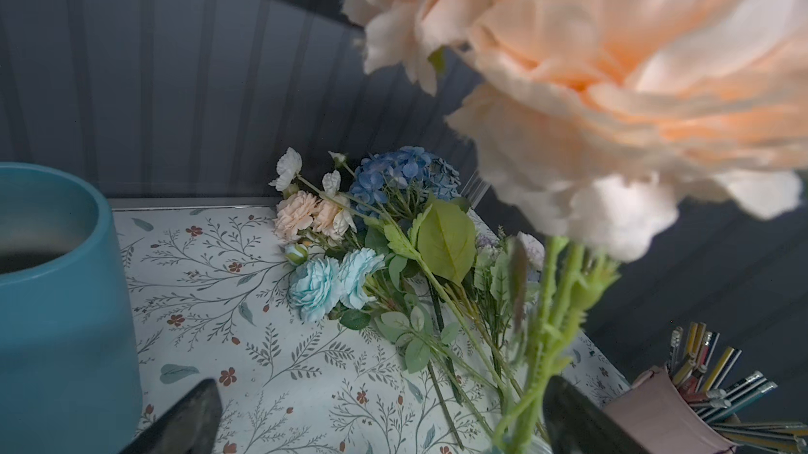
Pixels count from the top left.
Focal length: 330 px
- Seen by the camera, which item is not farther right, the blue ceramic vase at pixel (14, 321) or the peach rose stem at pixel (619, 84)?
- the blue ceramic vase
- Nudging the blue ceramic vase at pixel (14, 321) sideways with fingers on its left side in the camera's view: toward the gripper or away from the gripper?
- toward the gripper
